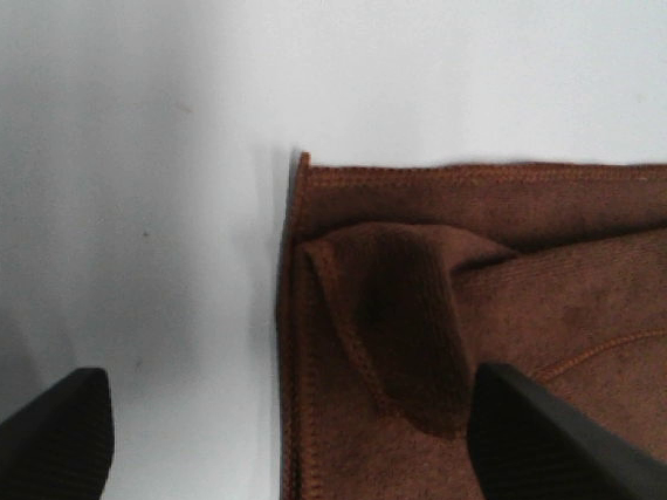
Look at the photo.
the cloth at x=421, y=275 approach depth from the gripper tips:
1.3 inches
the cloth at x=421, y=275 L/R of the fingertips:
right
